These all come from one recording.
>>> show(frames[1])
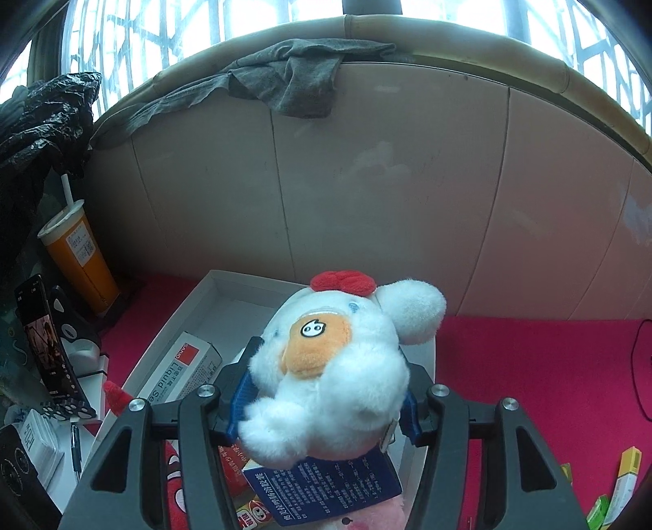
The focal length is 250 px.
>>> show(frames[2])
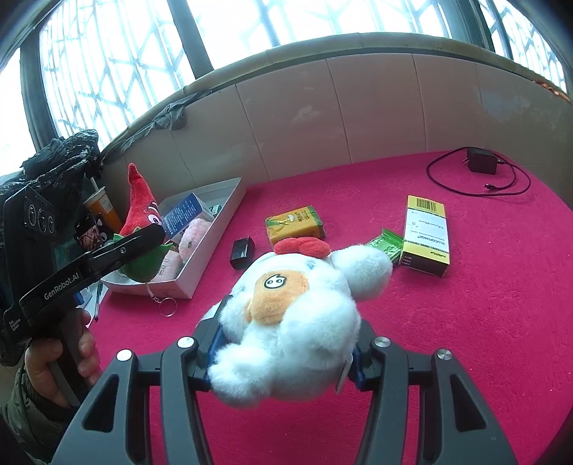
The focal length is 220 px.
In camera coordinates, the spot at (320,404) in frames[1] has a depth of 3 inches.
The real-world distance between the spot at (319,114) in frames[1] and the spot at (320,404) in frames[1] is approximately 7 inches.
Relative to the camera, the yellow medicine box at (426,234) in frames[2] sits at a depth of 8 inches.
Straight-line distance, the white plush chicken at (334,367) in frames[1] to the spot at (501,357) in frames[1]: 10 inches.
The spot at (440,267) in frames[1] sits 9 inches from the camera.
